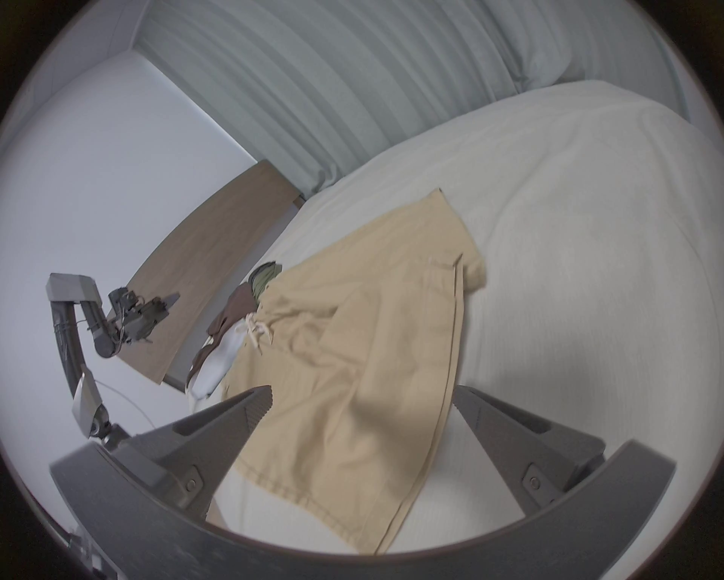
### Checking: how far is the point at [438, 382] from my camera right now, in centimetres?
Depth: 12.3 centimetres.

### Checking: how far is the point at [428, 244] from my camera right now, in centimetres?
Depth: 22.3 centimetres.

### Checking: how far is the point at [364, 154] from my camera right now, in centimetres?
Depth: 103.6 centimetres.

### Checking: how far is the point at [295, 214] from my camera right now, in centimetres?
Depth: 133.0 centimetres.

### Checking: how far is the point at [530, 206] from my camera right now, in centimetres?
Depth: 16.4 centimetres.

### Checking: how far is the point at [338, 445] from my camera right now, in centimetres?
Depth: 14.4 centimetres.

